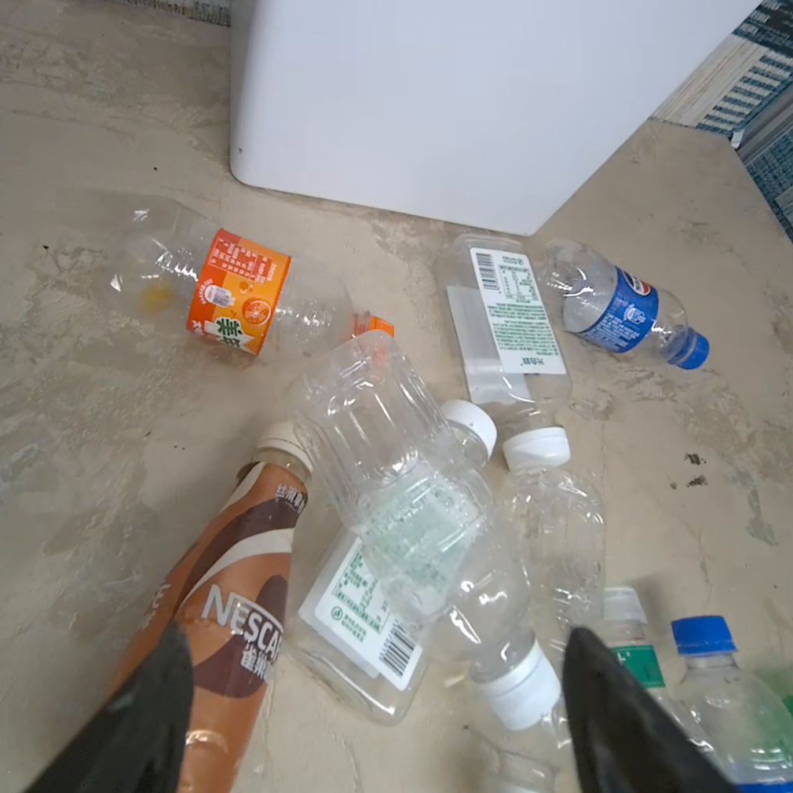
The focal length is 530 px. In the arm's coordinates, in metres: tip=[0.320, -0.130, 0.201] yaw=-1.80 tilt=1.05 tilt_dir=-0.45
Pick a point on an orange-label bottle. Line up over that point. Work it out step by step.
Orange-label bottle: at (242, 279)
Where the gripper would land: (245, 676)
Gap right in the image: about -0.023 m
Gap up in the image: about 0.165 m
Image right, in the arm's axes = (cos(yaw), sin(yaw)) = (cos(-1.80), sin(-1.80)) = (-0.227, -0.974)
Image up, in the arm's axes = (-sin(yaw), cos(yaw)) = (0.974, -0.227)
Move = gap right * image right + gap up * image up = -0.023 * (-0.227, -0.974) + 0.165 * (0.974, -0.227) = (0.166, -0.015) m
New position = tip + move = (0.320, -0.130) + (0.166, -0.015) = (0.486, -0.145) m
Distance to move = sqrt(0.166^2 + (-0.015)^2) = 0.167 m
Lined up before the move (within 0.02 m)? 0.167 >= 0.02, so no
